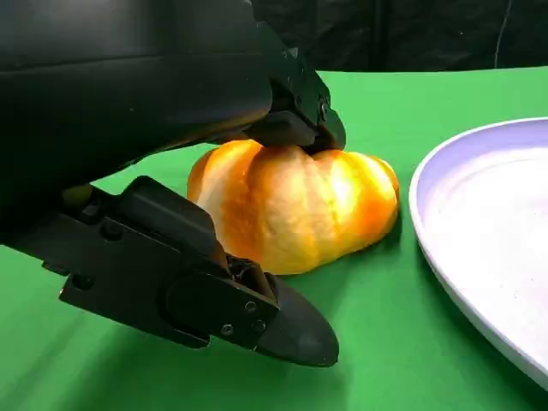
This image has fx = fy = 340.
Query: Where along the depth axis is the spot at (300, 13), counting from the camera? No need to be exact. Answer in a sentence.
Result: The camera's distance to the spot at (300, 13) comes out to 74 centimetres.
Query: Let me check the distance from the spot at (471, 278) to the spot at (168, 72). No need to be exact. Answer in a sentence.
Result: The vector from the spot at (471, 278) to the spot at (168, 72) has a length of 13 centimetres.
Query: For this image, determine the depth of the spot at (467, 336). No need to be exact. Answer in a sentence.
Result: Looking through the camera, the spot at (467, 336) is about 12 centimetres away.
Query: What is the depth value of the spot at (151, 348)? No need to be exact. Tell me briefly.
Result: The camera depth at the spot at (151, 348) is 13 centimetres.
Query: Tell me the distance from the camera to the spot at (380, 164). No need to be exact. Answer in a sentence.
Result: The distance from the camera to the spot at (380, 164) is 16 centimetres.
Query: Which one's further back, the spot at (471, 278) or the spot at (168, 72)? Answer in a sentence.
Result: Comparing the spot at (471, 278) with the spot at (168, 72), the object at greater depth is the spot at (471, 278).
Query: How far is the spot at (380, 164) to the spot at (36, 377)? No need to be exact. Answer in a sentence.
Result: The Euclidean distance from the spot at (380, 164) to the spot at (36, 377) measures 16 centimetres.
